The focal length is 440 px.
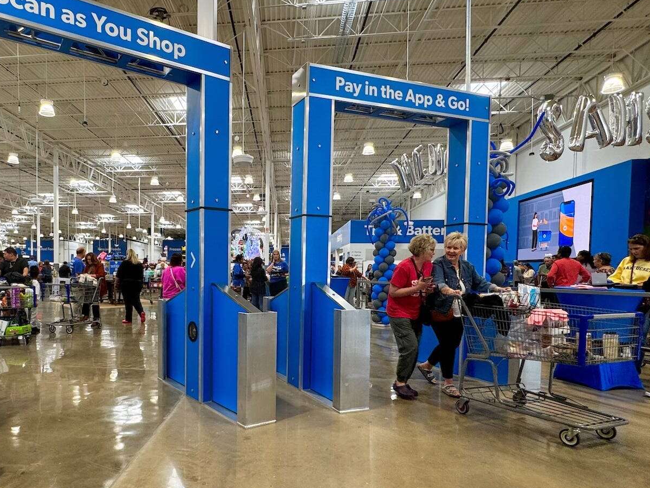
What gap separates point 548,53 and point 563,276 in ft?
23.0

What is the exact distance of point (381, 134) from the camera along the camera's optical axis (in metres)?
17.1

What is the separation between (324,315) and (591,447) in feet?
7.43

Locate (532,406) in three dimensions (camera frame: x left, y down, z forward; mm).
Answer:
(-1738, 1361, 3741)

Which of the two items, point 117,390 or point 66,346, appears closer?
point 117,390

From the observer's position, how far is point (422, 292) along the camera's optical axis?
13.1 feet

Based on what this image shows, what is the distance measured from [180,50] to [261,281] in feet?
24.3

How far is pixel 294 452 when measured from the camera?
2990mm

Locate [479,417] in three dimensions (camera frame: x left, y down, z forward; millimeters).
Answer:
(-1285, 1439, 3714)

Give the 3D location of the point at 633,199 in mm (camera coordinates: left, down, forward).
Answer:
(-7100, -1040, 10105)

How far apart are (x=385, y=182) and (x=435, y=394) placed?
23.6 metres

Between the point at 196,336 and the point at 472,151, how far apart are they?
11.7 feet

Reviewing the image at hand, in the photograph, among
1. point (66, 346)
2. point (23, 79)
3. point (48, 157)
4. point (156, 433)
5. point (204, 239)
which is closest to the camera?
point (156, 433)

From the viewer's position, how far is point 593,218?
1155 cm

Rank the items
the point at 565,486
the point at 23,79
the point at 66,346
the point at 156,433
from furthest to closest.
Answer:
the point at 23,79 → the point at 66,346 → the point at 156,433 → the point at 565,486

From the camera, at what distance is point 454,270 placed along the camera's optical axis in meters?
4.00

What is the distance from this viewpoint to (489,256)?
20.0 feet

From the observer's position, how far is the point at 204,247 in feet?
13.1

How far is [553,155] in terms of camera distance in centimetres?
668

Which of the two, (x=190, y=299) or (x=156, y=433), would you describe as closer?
(x=156, y=433)

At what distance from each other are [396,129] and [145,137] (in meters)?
9.86

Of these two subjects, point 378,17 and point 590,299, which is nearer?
point 590,299

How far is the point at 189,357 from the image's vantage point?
163 inches
